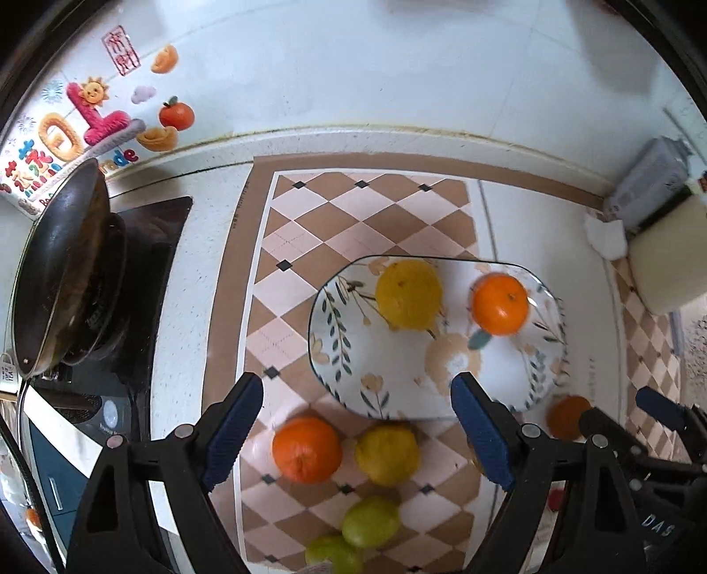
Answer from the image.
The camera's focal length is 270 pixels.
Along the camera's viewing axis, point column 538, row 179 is 33.0 cm out.
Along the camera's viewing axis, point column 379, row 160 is 33.7 cm out.
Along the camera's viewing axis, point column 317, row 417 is 24.8 cm out.
